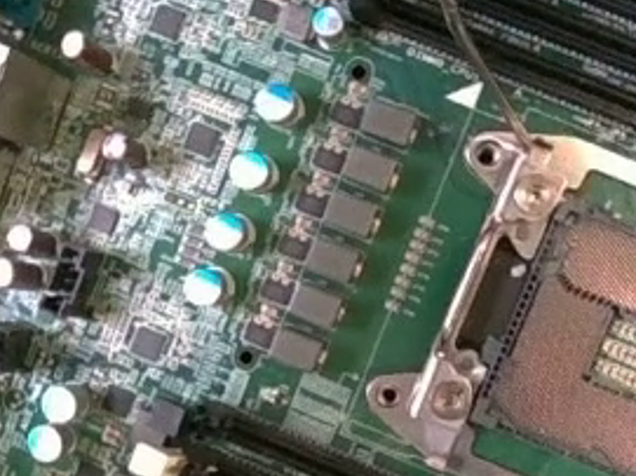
Judging by eye, the spot at (397, 303) is 20 cm from the camera.
The distance from the camera to the spot at (151, 198) is 21 cm.
Relative to the camera, the spot at (306, 413) sits at a depth of 20 cm.
